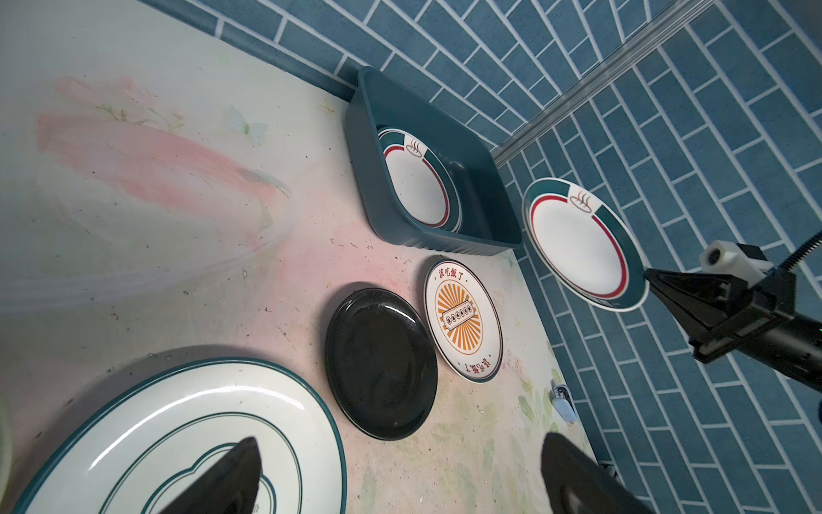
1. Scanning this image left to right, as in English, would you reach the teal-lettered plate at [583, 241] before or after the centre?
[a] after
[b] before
[a]
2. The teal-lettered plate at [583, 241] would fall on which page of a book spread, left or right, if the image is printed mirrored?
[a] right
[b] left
[b]
